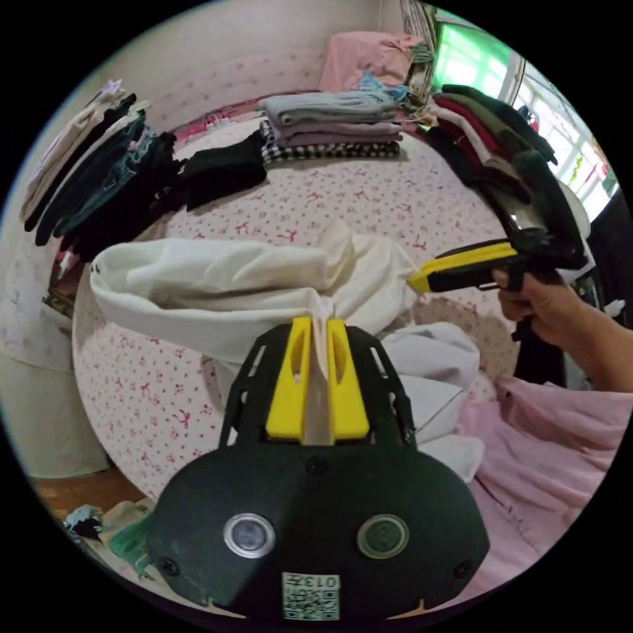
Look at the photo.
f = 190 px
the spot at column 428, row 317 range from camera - 23.6 cm
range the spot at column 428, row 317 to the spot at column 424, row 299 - 2.8 cm
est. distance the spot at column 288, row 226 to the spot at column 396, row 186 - 25.9 cm
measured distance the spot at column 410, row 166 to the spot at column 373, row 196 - 21.5 cm
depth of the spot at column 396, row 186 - 31.9 cm
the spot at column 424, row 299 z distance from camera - 24.4 cm
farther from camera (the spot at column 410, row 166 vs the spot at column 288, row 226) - the spot at column 410, row 166
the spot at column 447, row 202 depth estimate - 31.1 cm
